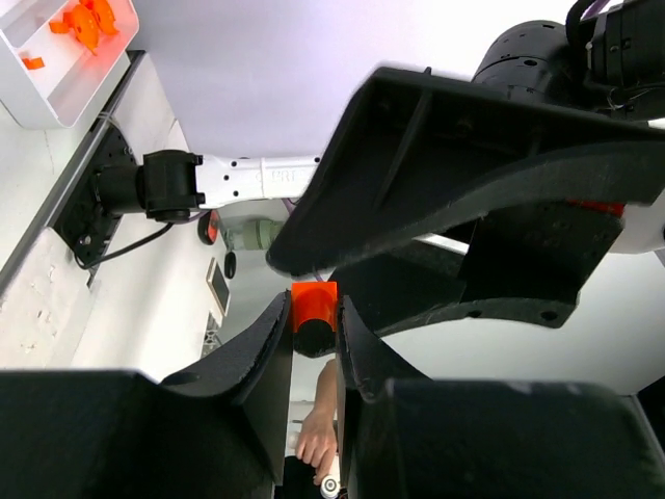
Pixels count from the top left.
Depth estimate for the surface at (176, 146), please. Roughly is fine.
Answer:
The camera is 78 centimetres from the surface at (176, 146).
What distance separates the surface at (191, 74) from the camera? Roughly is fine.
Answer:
71 centimetres or so.
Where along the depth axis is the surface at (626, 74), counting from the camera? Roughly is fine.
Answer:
Estimated at 17 centimetres.
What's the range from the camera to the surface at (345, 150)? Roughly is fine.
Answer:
14 centimetres or so.
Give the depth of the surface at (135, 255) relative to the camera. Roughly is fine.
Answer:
Approximately 63 centimetres.
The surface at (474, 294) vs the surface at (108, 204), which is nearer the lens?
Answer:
the surface at (474, 294)
